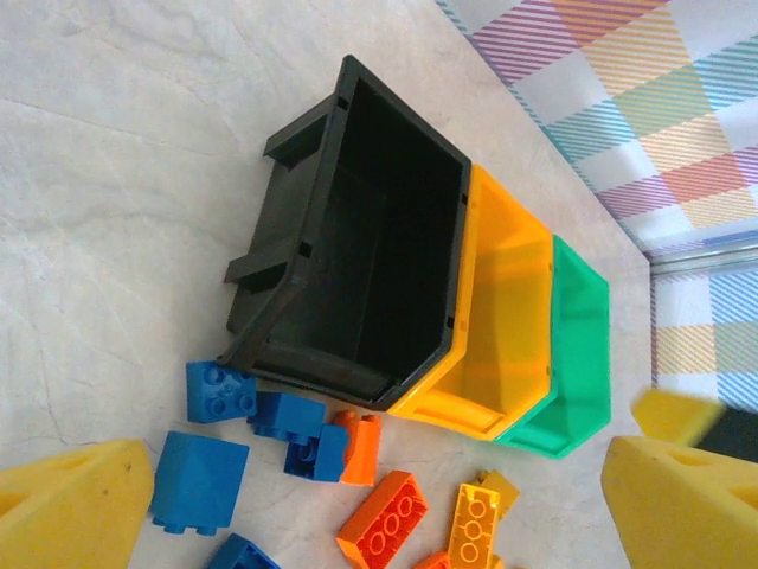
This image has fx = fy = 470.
the blue brick at [316, 461] left/right from fingers - Left 3.2 cm.
TCP to the blue lego at [198, 474] along tool axis - 8.9 cm.
wrist frame vert delta from the gripper's centerline to the blue lego at [198, 474] - Down 10.3 cm.
tool tip to the blue brick at [316, 461] along axis - 12.5 cm.
the orange lego at [380, 526] fingertip range - 24.2 cm.
